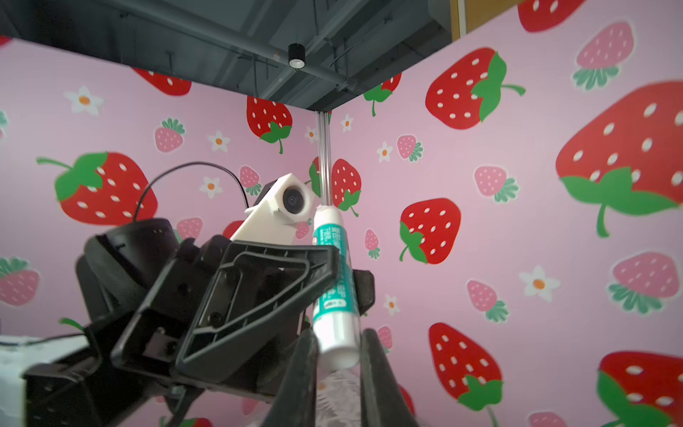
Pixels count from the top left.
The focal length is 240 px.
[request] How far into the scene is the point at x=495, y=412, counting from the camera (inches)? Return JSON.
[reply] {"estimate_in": 20.4}
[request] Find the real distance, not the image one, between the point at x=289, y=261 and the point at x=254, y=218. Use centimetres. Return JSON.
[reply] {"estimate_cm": 7.7}
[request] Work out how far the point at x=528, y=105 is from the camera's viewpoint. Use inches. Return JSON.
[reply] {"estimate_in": 18.3}
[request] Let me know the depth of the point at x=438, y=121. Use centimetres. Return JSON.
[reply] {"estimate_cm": 60.9}
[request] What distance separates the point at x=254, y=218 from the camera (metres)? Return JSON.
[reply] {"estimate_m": 0.176}
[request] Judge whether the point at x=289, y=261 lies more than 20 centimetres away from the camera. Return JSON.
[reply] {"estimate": false}
